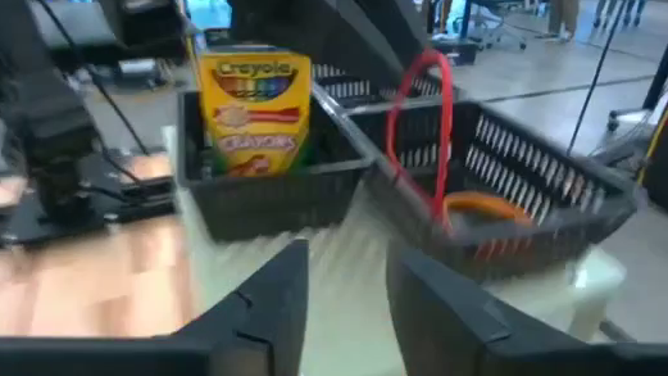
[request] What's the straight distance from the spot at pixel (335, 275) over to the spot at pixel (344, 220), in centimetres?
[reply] 5.2 cm
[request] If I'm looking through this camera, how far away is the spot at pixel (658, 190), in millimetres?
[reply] 2028 mm
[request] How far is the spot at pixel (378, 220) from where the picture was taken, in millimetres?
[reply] 280 mm
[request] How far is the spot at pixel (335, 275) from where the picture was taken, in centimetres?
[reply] 23.6 cm
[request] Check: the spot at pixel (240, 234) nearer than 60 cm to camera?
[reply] yes
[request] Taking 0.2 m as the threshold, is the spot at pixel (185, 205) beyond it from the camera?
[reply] yes
